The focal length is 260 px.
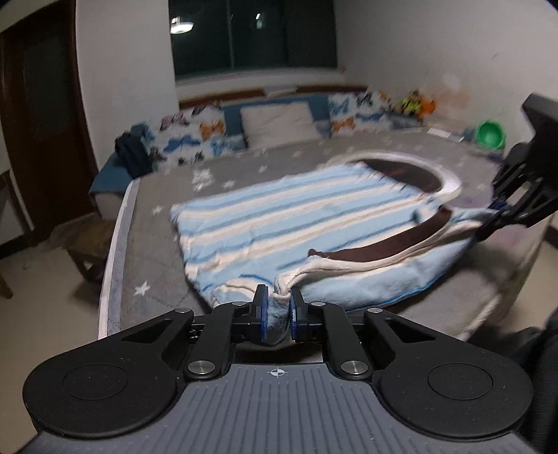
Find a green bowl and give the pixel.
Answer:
[490, 134]

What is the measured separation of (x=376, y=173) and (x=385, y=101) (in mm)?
2137

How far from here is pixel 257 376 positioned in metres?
0.06

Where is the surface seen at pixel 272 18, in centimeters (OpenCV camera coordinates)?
(-7.2, -246.2, 231.8)

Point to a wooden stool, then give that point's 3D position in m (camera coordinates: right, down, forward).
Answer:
(91, 244), at (-0.776, 0.059, 0.889)

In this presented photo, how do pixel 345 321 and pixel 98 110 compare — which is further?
pixel 98 110

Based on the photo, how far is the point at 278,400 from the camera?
0.05 meters

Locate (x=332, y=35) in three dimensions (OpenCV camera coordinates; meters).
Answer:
(0.707, -2.537, 2.687)

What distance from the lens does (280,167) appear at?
597 mm

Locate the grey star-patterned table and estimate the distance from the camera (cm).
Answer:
(157, 210), 46.0 cm

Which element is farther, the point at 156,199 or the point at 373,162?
the point at 373,162

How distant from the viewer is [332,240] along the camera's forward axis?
1.084 ft

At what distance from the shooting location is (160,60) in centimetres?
161.2

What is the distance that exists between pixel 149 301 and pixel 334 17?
12.386 ft

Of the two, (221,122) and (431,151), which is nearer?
(431,151)

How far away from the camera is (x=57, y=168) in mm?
1721

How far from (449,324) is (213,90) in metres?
2.78

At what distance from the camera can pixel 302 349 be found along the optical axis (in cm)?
20.6

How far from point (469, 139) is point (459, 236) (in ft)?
6.74

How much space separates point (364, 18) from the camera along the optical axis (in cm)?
216.4

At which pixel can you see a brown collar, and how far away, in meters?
[386,246], 0.238 meters
